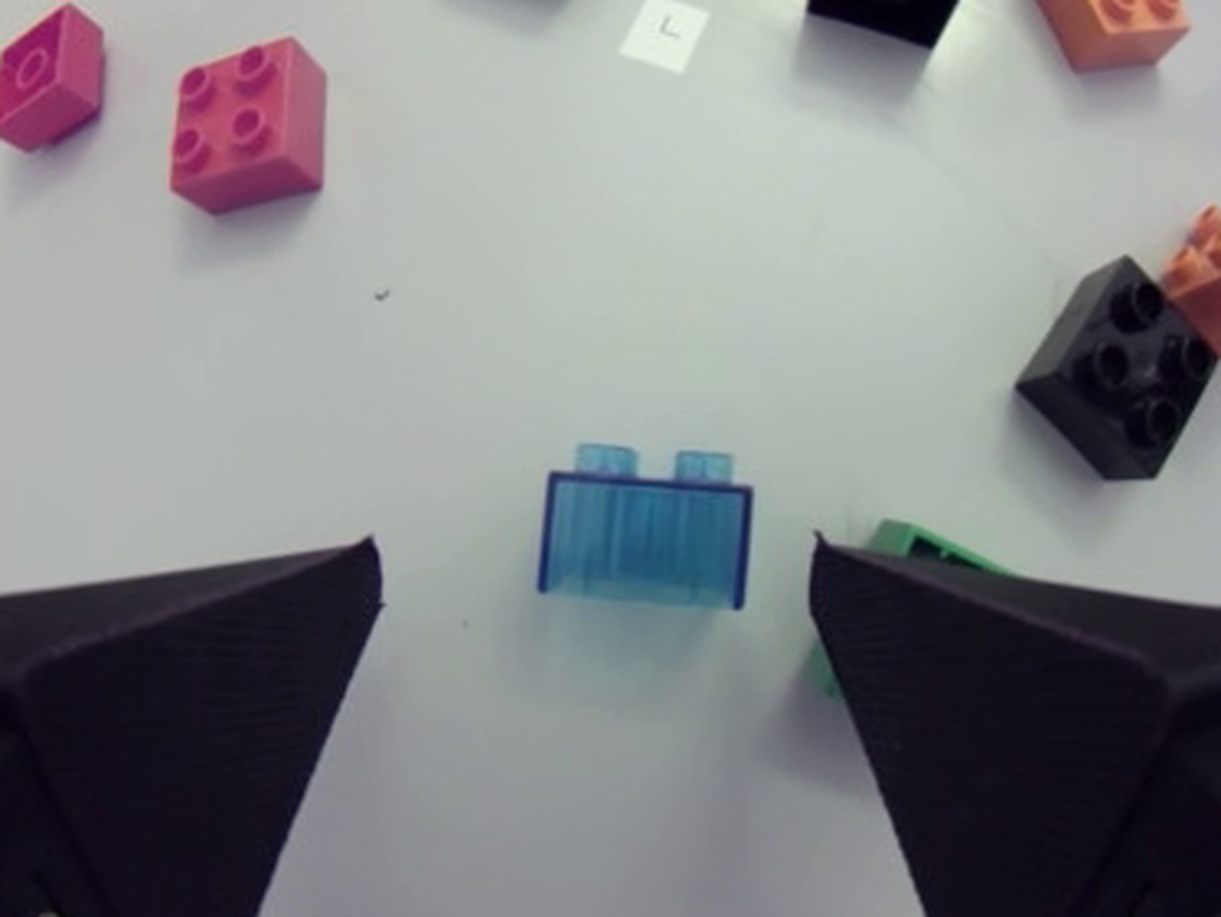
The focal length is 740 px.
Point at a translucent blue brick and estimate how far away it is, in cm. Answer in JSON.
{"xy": [648, 530], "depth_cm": 10.8}
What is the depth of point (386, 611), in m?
0.142
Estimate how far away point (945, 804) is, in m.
0.063
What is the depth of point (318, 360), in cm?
15.2
